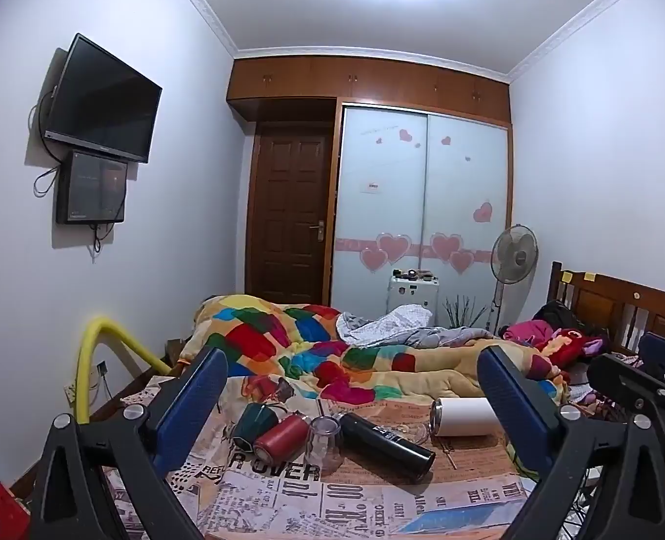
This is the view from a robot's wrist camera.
Input: Which is at less depth: point [454, 424] or point [515, 176]?
Output: point [454, 424]
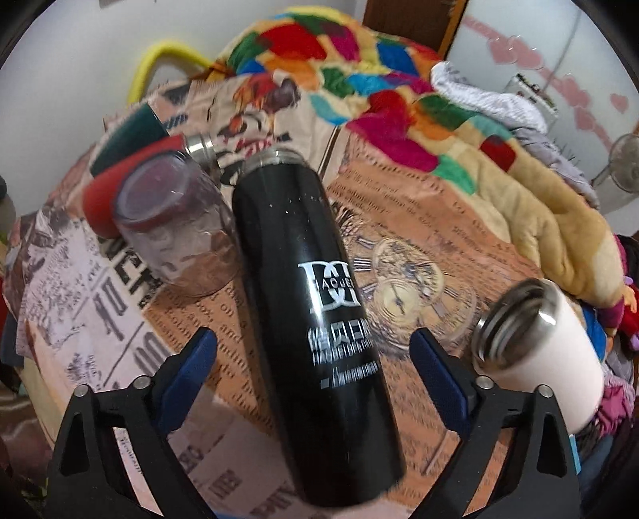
Input: Which is at less depth: point [304, 355] or point [240, 239]?
Output: point [304, 355]
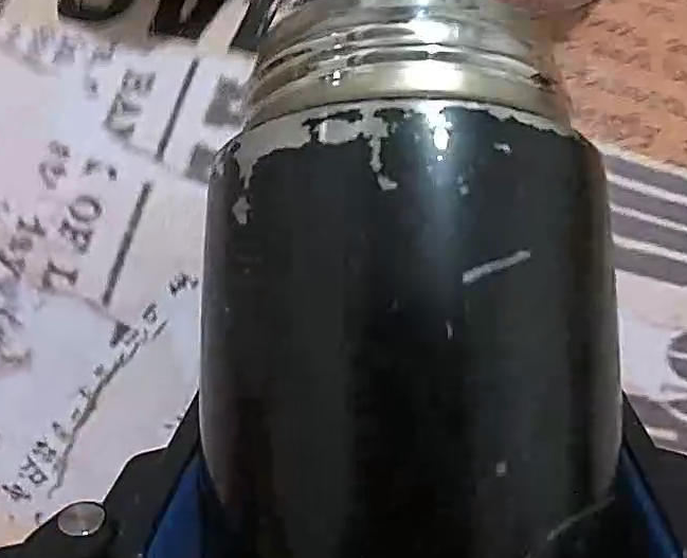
Input: Which is at less depth: point [596, 90] or point [16, 441]?
Output: point [16, 441]
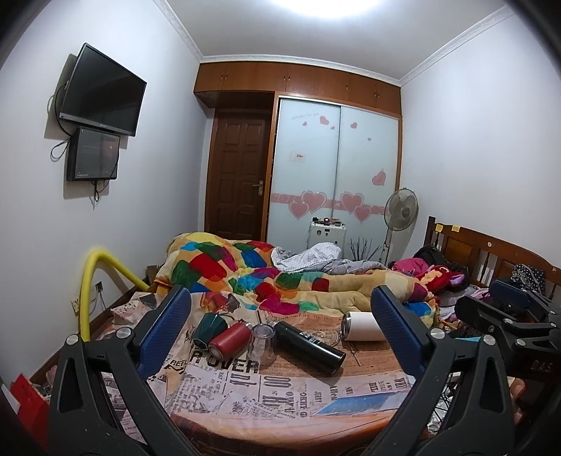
Input: Which is at less depth: point [267, 237] or point [311, 267]?
Output: point [311, 267]
